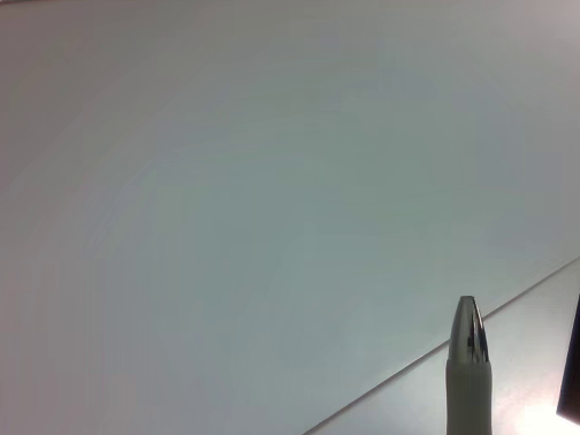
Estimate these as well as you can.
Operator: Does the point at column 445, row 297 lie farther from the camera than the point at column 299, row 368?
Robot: yes
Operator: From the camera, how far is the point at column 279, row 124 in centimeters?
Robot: 53.4
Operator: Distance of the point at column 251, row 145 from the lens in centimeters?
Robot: 52.0
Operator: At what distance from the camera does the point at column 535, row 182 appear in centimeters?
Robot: 84.6
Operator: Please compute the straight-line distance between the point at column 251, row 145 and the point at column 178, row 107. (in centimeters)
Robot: 7.1
